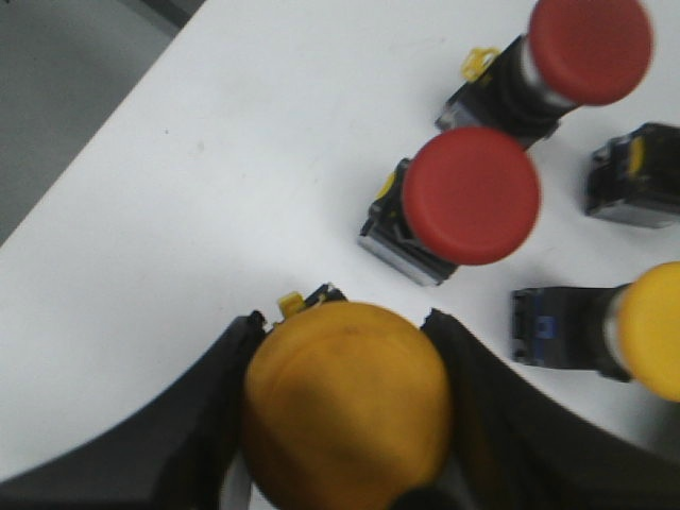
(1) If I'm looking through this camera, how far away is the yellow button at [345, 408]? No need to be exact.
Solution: 9 cm.
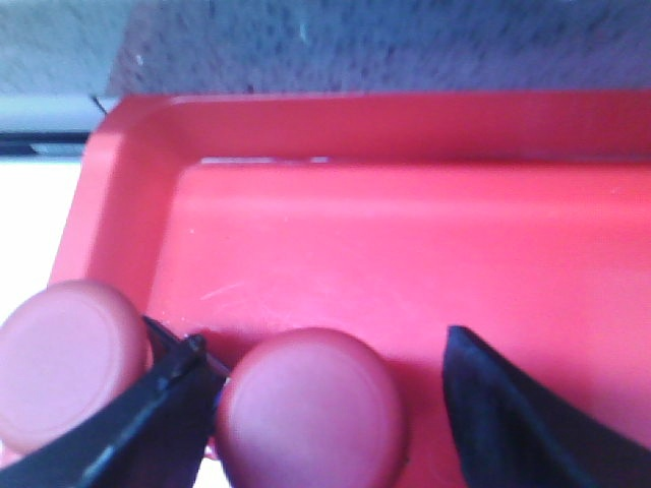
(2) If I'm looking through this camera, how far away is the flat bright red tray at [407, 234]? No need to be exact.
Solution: 19 cm.
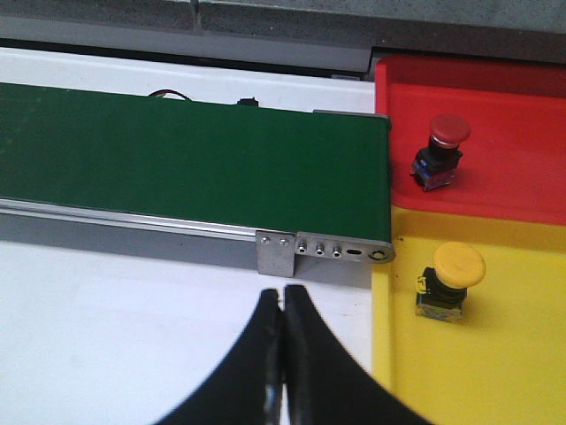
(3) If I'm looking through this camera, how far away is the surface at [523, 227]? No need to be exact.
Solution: 41 cm.
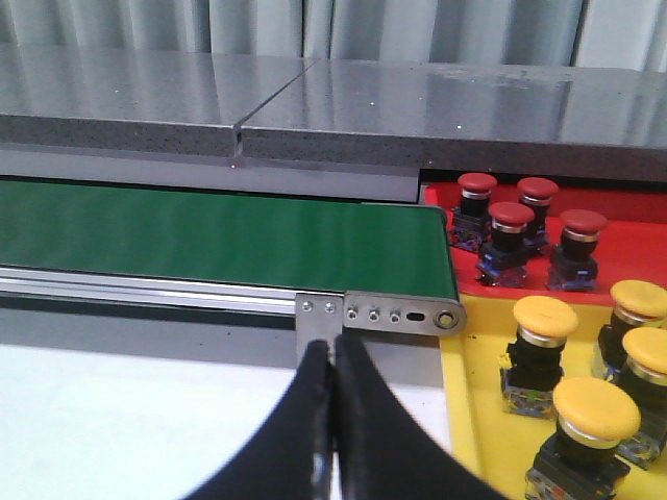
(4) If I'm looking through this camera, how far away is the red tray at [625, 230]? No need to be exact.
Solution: 59 cm.
